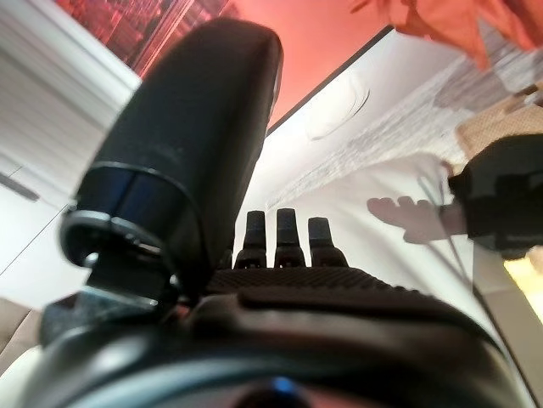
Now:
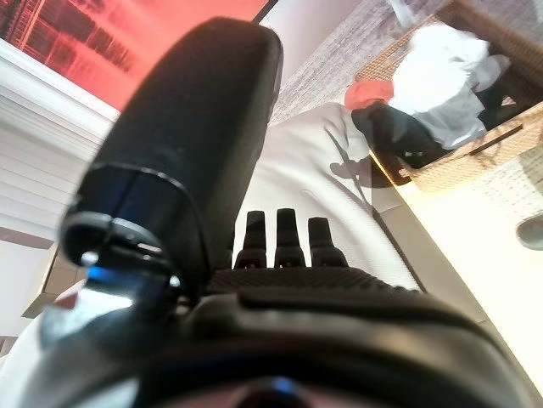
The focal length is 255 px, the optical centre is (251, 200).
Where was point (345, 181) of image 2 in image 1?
[441, 243]
